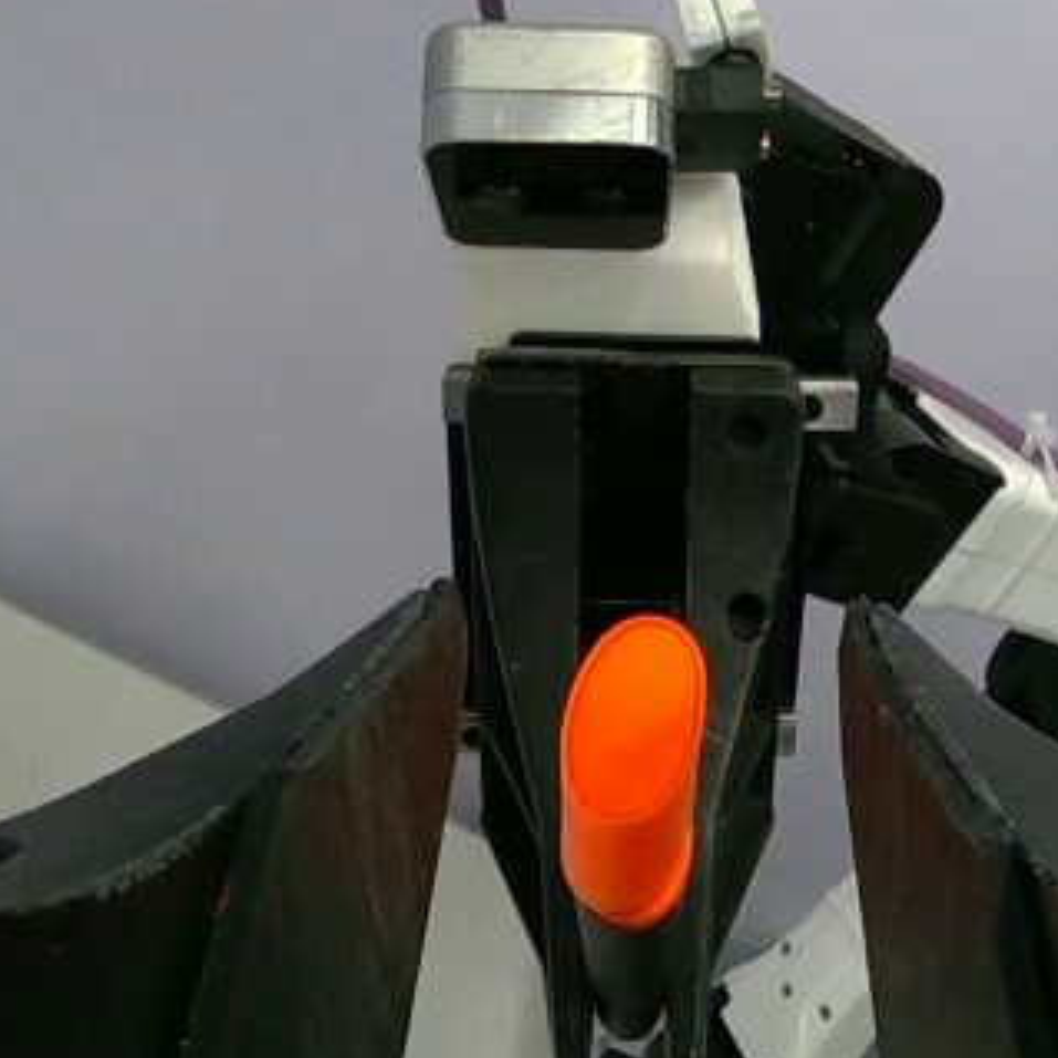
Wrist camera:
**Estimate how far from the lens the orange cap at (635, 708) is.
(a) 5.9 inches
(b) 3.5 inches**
a

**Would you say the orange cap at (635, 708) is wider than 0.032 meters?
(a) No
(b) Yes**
a

